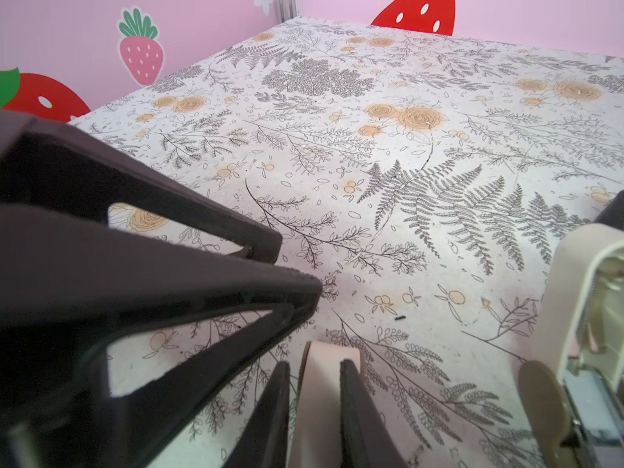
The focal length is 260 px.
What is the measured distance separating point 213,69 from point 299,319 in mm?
438

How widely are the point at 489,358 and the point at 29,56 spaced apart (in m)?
0.555

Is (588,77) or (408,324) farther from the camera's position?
(588,77)

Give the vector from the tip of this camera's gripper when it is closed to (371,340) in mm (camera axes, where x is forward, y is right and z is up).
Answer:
(47, 32, -5)

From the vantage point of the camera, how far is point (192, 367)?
76mm

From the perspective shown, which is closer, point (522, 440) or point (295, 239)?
point (522, 440)

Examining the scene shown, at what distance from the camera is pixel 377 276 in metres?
0.165

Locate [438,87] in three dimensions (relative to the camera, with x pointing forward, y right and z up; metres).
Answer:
(0.303, 0.149, 0.162)

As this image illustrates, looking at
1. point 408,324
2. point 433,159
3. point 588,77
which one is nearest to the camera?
point 408,324

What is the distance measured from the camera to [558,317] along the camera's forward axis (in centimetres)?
10.0

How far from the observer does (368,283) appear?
162mm

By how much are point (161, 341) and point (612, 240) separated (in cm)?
20.5

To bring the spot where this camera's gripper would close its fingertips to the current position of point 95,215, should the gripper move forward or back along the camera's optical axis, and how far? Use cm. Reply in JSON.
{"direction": "back", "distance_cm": 2.0}

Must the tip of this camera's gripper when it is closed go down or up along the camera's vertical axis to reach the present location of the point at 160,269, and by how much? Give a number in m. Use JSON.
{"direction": "up", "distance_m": 0.042}

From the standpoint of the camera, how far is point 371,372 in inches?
5.23

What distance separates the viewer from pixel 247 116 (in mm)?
303

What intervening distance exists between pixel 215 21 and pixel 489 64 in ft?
1.528

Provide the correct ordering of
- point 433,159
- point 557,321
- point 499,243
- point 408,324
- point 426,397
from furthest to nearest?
point 433,159 > point 499,243 > point 408,324 > point 426,397 > point 557,321

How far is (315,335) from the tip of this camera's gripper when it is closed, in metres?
0.051

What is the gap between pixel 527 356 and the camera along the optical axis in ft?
0.429

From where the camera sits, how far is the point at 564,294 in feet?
0.315

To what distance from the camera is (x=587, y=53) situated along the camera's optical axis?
1.058ft

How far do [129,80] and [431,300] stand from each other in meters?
0.523

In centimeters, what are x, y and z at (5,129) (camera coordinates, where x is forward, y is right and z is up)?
(5.9, -6.9, 2.2)

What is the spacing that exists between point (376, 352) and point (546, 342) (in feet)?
0.234

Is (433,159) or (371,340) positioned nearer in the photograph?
(371,340)

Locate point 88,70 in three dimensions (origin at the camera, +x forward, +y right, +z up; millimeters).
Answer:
(376, -322, 221)
